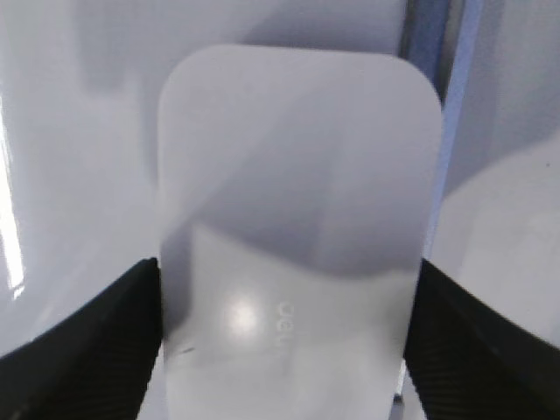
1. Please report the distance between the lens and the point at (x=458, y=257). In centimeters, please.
15.2
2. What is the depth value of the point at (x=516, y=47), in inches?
4.9
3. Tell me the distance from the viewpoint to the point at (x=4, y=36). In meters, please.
0.122
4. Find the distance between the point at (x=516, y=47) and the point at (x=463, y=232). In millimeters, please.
60
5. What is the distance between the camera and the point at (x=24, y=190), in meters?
0.139
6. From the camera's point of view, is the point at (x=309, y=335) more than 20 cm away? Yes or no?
No
